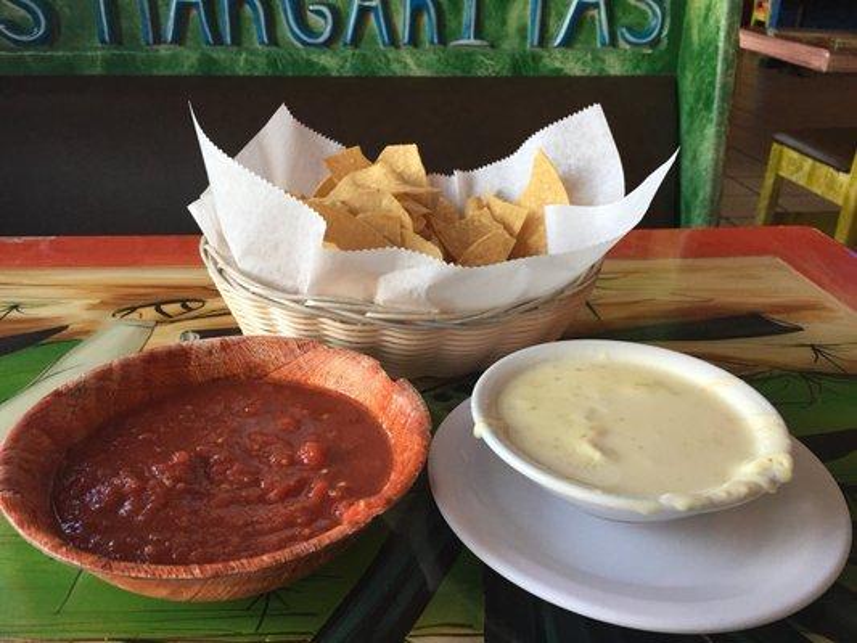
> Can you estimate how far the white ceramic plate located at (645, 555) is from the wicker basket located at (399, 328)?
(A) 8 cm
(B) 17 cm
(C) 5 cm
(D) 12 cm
B
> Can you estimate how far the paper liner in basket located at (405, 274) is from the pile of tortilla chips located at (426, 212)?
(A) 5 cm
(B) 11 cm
B
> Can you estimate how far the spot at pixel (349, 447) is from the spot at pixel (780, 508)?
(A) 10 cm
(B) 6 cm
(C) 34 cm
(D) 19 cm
D
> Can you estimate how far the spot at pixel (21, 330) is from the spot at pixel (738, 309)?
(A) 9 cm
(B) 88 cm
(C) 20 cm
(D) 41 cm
D
